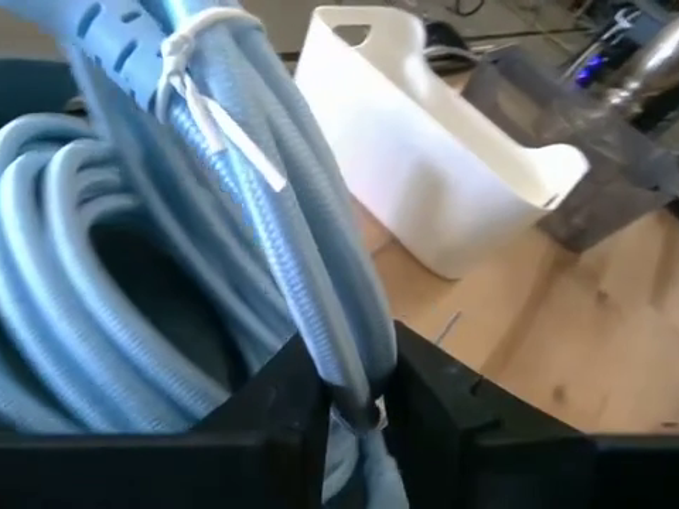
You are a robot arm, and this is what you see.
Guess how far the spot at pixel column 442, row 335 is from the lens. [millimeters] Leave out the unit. 283
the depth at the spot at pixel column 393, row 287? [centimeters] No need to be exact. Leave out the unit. 29
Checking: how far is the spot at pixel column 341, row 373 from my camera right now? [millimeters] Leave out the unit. 78
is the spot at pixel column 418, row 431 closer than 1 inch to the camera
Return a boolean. False
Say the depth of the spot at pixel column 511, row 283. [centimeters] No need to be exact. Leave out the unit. 35
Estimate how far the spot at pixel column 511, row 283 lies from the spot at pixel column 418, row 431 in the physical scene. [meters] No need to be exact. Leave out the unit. 0.30
